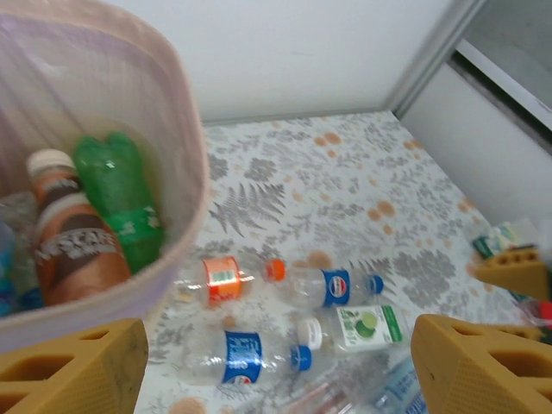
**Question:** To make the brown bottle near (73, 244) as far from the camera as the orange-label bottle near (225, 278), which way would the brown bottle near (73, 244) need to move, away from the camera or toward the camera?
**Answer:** away from the camera

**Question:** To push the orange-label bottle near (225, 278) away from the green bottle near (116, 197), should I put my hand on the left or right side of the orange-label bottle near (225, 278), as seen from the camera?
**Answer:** left

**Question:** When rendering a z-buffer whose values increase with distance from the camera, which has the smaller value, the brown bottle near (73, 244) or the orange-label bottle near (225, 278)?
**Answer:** the brown bottle

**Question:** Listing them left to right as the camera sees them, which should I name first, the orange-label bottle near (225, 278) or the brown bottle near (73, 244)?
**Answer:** the brown bottle

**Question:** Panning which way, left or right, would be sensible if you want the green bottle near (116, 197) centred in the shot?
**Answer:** left

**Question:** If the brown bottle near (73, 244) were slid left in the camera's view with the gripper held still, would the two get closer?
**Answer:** no

